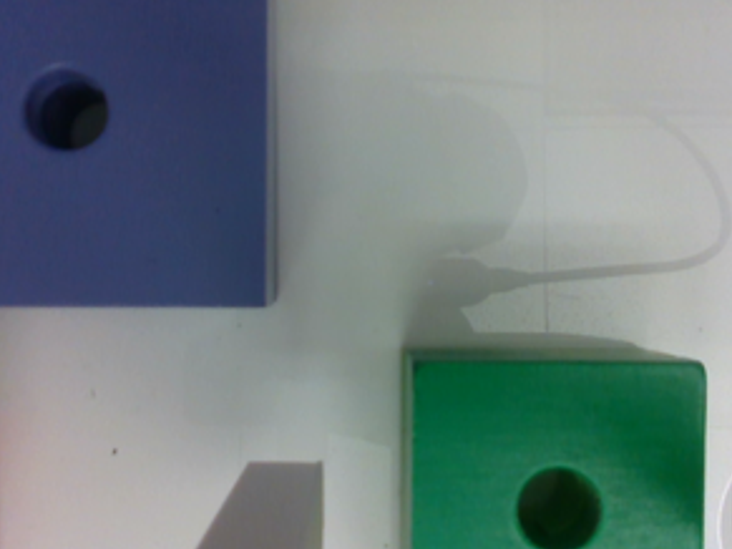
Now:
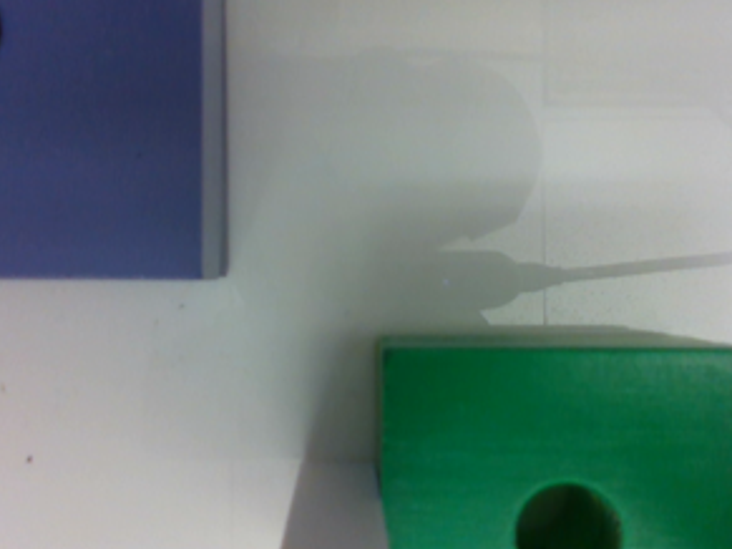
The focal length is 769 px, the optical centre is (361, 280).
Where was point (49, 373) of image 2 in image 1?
[131, 380]
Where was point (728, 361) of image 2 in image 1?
[686, 371]
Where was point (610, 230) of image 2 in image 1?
[595, 259]
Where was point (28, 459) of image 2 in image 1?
[114, 451]
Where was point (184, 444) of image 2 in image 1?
[243, 438]
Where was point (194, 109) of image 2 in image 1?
[260, 172]
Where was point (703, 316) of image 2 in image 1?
[672, 330]
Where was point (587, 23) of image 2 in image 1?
[575, 88]
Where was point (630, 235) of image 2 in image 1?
[611, 263]
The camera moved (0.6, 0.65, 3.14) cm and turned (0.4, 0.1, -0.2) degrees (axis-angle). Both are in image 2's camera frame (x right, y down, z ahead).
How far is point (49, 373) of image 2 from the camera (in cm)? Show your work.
Match in image 1: (131, 380)
Lens distortion: small
Without the rotation = (131, 380) rotated by (-0.4, -0.1, 0.2) degrees = (129, 385)
Parallax in x = 129 - 49 = 80 px
Pixels from centre = 129 - 361 = -232 px
Depth = (focal length · move right - pixels from centre · move ahead) / parallax = (769 · 0.6 - (-232) · 3.14) / 80 = (461.4 - (-728.48)) / 80 = 1189.88 / 80 = 14.9 cm
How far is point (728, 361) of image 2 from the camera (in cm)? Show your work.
Match in image 1: (686, 371)
Lens distortion: small
Without the rotation = (686, 371) rotated by (-0.4, -0.1, 0.2) degrees = (684, 378)
Parallax in x = 684 - 728 = -44 px
Pixels from centre = 684 - 361 = 323 px
Depth = (focal length · move right - pixels from centre · move ahead) / parallax = (769 · 0.6 - 323 · 3.14) / (-44) = (461.4 - 1014.22) / (-44) = -552.82 / (-44) = 12.6 cm
